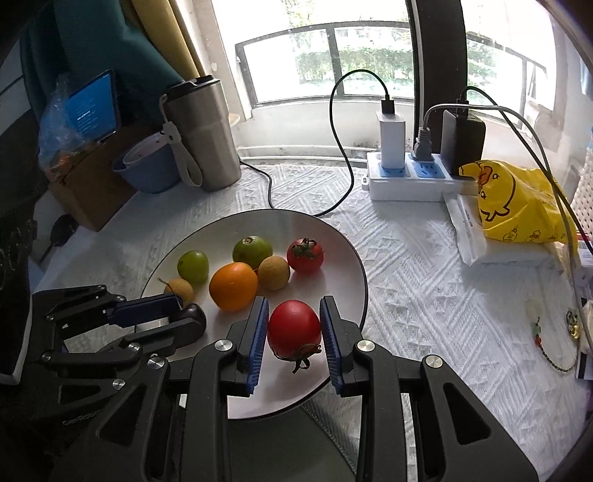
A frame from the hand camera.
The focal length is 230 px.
The answer for where the power strip is vertically in the image relative to the orange seen at <233, 285> is up.
The side of the image the power strip must move toward to reach the red tomato seen at <305, 253> is the left.
Toward the plate seen at <281, 389>, the orange seen at <233, 285> must move in the image in this vertical direction: down.
the power strip is the destination; in depth from the camera, the plate seen at <281, 389> goes farther
